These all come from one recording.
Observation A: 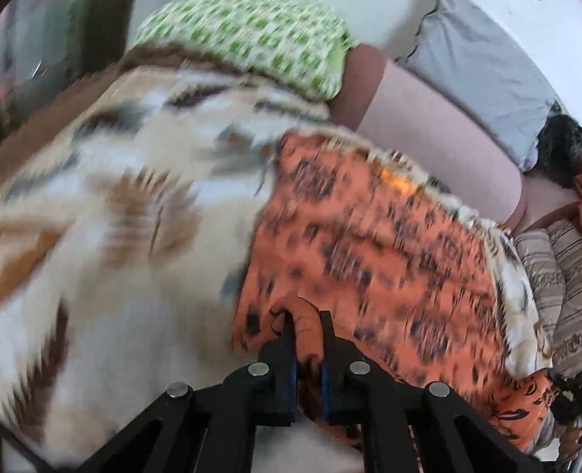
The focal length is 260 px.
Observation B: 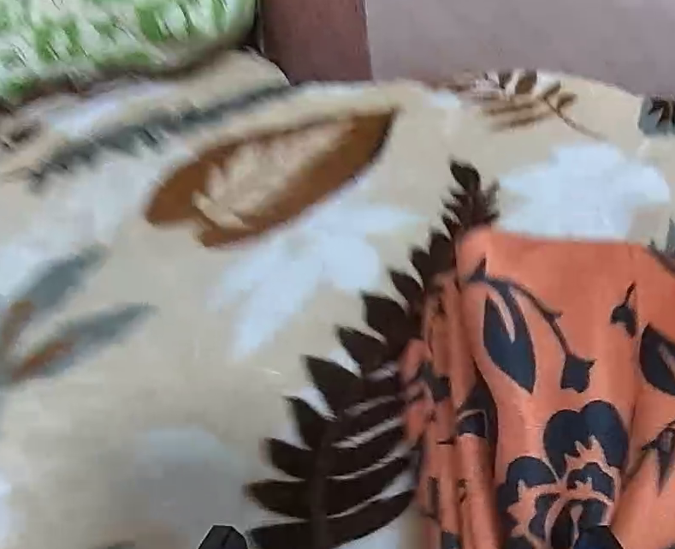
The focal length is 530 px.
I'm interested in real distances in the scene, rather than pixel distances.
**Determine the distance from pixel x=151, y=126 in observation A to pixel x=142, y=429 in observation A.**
Around 412 millimetres.

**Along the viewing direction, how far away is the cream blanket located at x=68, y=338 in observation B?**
Around 242 millimetres.

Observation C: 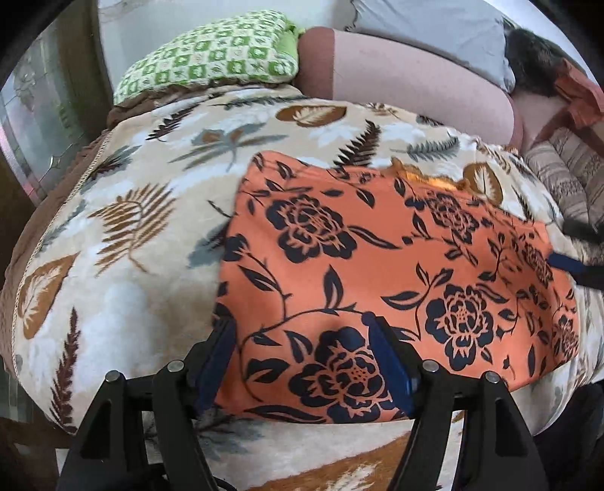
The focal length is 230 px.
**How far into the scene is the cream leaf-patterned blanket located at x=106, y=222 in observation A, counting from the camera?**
Around 221 millimetres.

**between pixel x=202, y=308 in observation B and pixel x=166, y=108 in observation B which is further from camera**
Pixel x=166, y=108 in observation B.

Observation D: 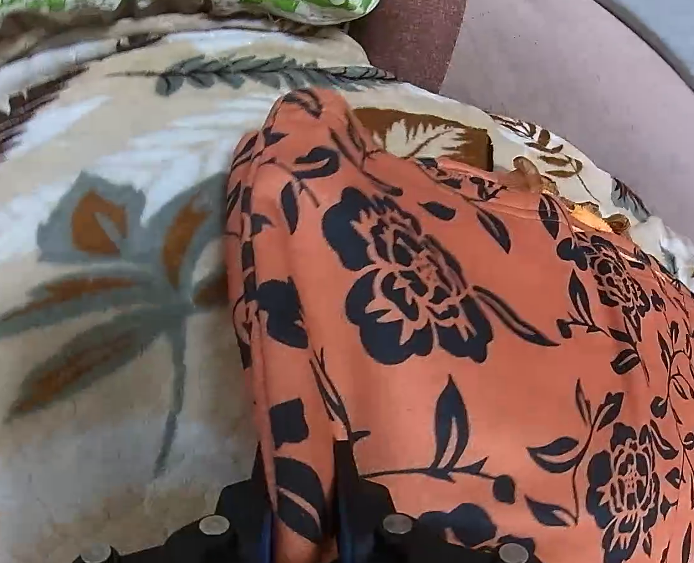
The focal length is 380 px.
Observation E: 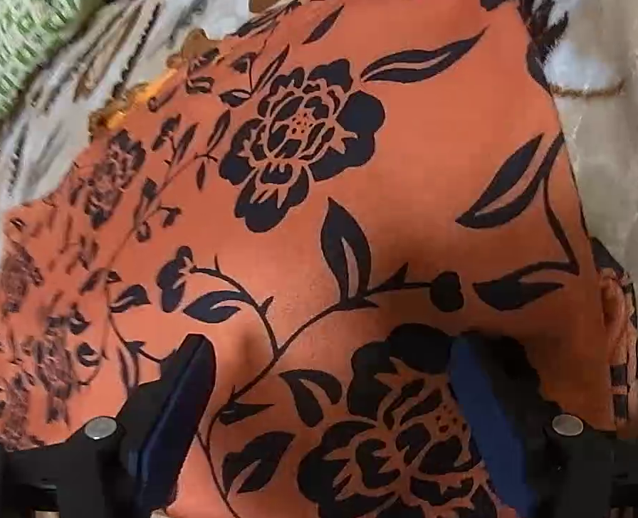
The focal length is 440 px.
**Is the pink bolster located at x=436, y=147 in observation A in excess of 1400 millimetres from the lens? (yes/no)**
No.

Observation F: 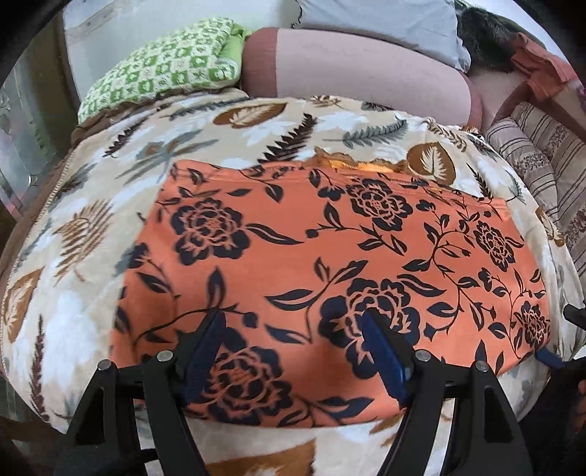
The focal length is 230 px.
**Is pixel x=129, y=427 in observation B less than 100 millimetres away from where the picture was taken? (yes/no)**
No.

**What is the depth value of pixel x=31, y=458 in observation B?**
Around 195 millimetres.

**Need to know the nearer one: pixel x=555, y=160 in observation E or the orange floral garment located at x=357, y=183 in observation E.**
Pixel x=555, y=160 in observation E.

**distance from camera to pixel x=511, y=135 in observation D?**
Around 333 millimetres.

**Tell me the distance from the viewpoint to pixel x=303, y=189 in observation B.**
Around 300 millimetres.

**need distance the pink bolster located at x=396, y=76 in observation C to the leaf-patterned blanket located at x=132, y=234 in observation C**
Around 674 millimetres.

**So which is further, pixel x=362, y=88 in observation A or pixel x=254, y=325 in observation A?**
Pixel x=362, y=88 in observation A.

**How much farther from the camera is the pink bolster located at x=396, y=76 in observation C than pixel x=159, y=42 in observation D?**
199 millimetres.

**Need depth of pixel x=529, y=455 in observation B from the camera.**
Around 138 millimetres.

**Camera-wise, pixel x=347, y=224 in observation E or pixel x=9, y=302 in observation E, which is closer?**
Pixel x=347, y=224 in observation E.

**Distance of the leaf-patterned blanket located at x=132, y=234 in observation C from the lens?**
Around 208 millimetres.

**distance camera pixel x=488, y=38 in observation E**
Around 120 millimetres.

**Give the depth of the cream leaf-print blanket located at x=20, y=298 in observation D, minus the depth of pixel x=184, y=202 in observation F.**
-78 millimetres.

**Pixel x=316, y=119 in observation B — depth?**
Around 362 millimetres.

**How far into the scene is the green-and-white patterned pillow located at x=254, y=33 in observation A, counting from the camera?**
Around 420 millimetres.

